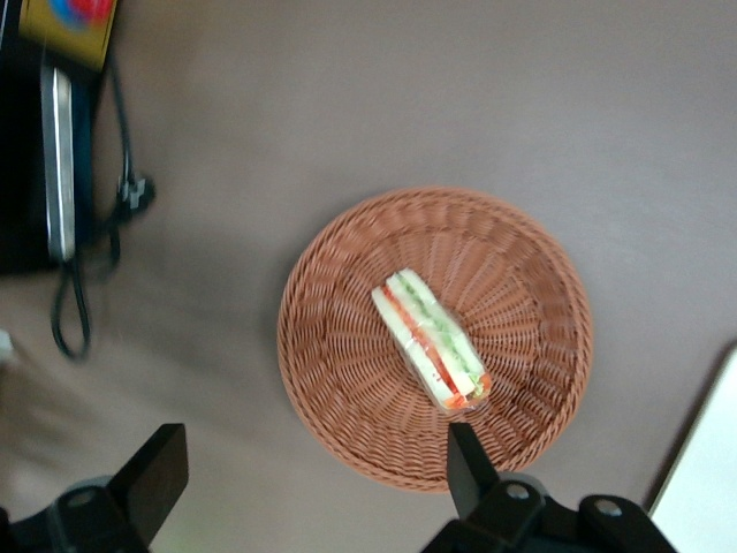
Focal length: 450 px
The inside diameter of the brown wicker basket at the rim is 10.8 in.
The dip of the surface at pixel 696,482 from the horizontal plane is 0 degrees.
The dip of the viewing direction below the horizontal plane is 80 degrees.
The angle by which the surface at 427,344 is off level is 43 degrees.
